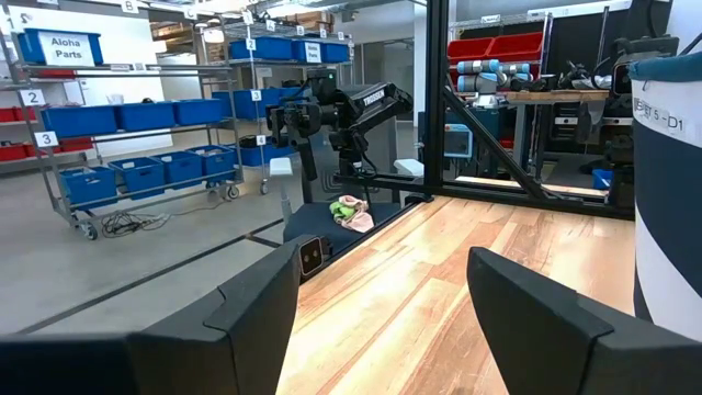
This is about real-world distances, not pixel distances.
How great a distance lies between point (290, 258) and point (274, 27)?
12.797 ft

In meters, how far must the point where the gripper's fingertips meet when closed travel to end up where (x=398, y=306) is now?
0.33

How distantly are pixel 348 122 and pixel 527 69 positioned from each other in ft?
9.64

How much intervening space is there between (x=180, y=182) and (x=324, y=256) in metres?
3.20

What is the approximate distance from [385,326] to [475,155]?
242.4 cm

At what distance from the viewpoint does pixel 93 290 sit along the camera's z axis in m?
2.12

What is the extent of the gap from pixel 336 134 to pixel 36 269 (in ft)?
8.82

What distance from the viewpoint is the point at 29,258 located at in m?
2.58

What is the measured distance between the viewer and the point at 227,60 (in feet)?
11.29

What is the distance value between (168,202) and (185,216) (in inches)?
22.09

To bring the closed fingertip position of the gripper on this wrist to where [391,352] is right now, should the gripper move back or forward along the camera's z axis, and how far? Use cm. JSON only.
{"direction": "forward", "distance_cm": 23.9}

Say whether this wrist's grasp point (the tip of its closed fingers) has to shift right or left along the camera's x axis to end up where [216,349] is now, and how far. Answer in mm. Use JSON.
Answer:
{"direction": "left", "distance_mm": 32}

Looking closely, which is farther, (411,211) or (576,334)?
(411,211)

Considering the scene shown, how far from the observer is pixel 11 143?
12.196ft

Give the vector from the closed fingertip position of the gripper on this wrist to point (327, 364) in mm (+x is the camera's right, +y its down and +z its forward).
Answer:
(-34, 139, 228)

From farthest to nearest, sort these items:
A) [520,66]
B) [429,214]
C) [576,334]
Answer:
[520,66] → [429,214] → [576,334]

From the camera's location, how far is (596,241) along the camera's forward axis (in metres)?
0.55

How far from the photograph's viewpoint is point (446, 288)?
0.45 meters

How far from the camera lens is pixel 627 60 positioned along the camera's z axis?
0.52m

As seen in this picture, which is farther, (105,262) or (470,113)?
(105,262)

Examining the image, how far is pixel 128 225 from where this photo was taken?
10.140 feet

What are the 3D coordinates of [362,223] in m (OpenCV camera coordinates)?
(0.045, 0.100, 1.515)

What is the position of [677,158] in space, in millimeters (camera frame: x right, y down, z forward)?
(158, -20, 170)

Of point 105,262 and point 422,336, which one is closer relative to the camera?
point 422,336

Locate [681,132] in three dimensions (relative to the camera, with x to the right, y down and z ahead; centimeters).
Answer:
(15.3, -3.1, 16.3)

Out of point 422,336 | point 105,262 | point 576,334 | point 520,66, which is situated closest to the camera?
point 576,334

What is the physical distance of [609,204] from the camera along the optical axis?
63.7 cm
